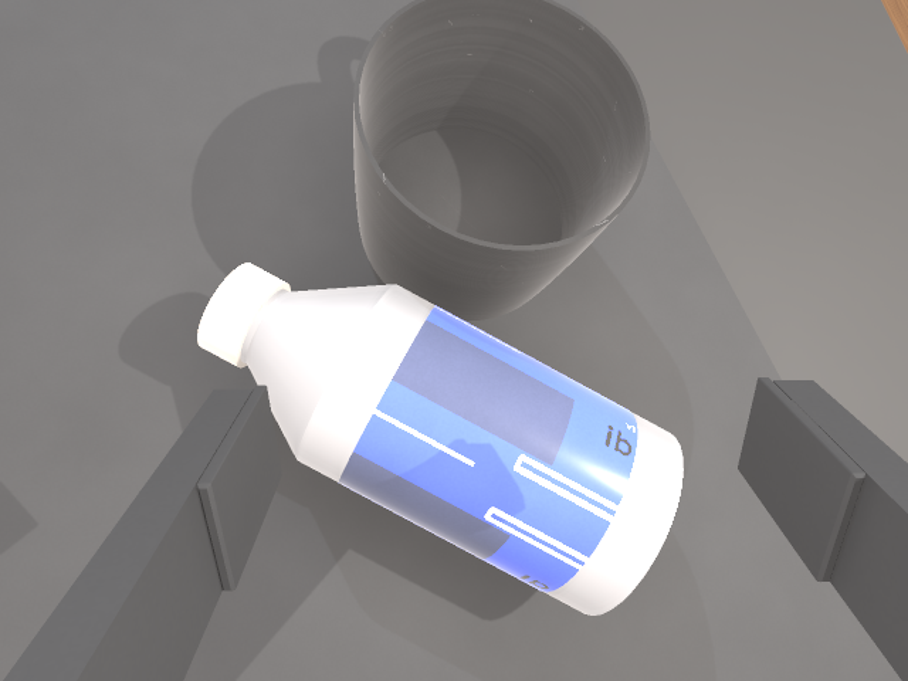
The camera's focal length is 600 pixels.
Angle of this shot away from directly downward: 18°
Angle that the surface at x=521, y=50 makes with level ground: 89°
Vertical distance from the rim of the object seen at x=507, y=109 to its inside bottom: 0.068 m
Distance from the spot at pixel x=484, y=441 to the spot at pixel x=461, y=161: 0.131 m
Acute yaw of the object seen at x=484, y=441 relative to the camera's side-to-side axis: 27°
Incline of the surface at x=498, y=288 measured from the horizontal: 89°
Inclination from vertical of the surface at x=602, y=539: 65°
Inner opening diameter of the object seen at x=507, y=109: 0.084 m
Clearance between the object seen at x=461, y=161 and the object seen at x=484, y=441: 0.007 m
